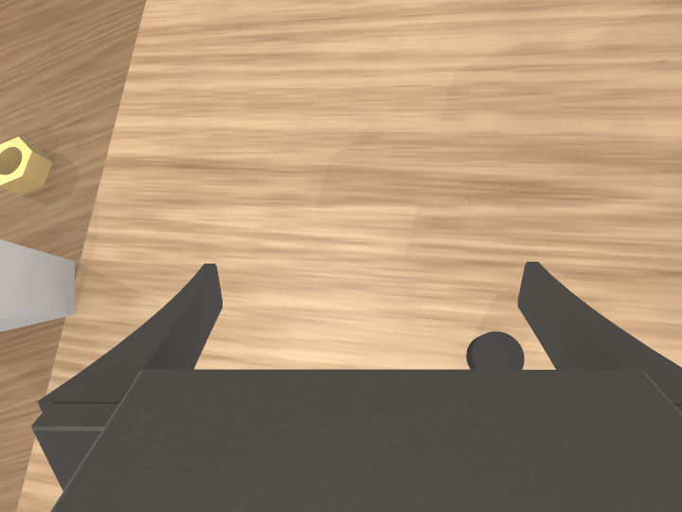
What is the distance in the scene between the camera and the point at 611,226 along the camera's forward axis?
174mm

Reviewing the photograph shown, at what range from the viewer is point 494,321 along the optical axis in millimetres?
173

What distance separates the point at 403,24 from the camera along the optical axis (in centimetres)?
21.7

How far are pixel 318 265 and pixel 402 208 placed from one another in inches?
1.83

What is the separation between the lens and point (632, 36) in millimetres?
192

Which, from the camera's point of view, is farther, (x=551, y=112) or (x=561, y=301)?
(x=551, y=112)

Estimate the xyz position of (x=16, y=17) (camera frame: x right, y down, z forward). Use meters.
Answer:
(-0.214, -0.157, 0.277)

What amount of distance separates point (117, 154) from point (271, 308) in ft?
0.416

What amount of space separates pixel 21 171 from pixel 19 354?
9.7cm

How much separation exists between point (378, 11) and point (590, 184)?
0.138 m

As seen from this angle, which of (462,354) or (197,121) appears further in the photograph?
(197,121)

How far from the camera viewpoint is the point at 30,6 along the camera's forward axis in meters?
0.277

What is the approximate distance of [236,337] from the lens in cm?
19.2

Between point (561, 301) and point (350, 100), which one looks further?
point (350, 100)

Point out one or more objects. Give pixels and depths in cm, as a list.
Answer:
- nut (28, 169): 22.8 cm
- cap (494, 353): 15.1 cm

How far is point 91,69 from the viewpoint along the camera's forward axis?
253 millimetres

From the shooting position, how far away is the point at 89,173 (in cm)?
23.4

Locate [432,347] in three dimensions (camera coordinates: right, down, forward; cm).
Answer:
(3.8, 3.8, 17.5)
